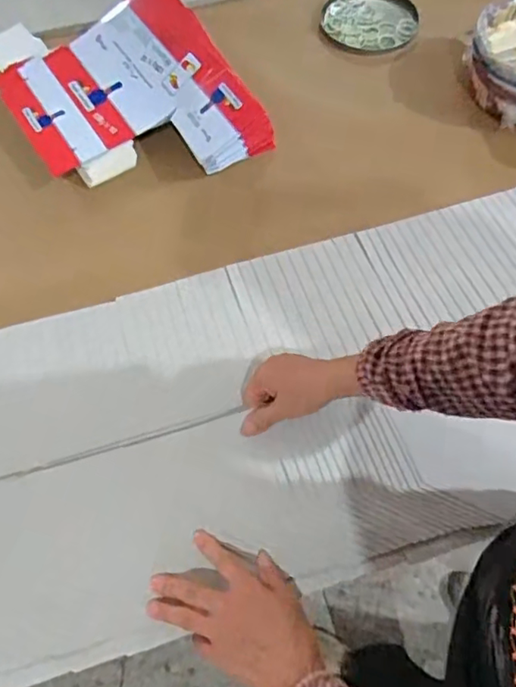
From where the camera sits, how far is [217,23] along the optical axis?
3.173 ft

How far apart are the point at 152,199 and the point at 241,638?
1.729 feet

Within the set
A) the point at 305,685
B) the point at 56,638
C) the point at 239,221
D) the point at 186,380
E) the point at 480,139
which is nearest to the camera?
the point at 305,685

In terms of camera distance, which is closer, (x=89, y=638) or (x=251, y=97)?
(x=89, y=638)

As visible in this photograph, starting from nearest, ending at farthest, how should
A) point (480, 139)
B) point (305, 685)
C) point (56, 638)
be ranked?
point (305, 685)
point (56, 638)
point (480, 139)

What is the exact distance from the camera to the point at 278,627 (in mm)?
510

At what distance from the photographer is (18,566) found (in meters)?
0.598

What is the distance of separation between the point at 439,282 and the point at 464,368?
0.308m

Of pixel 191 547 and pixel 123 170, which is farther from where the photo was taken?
pixel 123 170

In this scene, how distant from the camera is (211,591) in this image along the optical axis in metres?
0.549

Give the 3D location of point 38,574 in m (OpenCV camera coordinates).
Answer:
(-0.218, 0.226, 0.595)

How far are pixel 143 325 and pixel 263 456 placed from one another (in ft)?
0.696

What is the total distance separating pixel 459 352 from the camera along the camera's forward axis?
1.581 ft

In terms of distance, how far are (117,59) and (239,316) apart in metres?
0.490

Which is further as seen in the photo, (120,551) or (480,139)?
(480,139)

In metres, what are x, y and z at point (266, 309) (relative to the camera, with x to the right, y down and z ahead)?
(0.010, -0.044, 0.718)

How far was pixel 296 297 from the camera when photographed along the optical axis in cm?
73.3

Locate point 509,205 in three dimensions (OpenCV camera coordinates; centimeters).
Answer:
(34.7, -19.2, 79.2)

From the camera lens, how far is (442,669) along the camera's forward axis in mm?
1213

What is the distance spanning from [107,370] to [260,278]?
0.730ft

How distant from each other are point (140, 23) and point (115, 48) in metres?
0.057

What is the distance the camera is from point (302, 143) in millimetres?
845

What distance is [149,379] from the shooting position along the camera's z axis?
0.678 metres
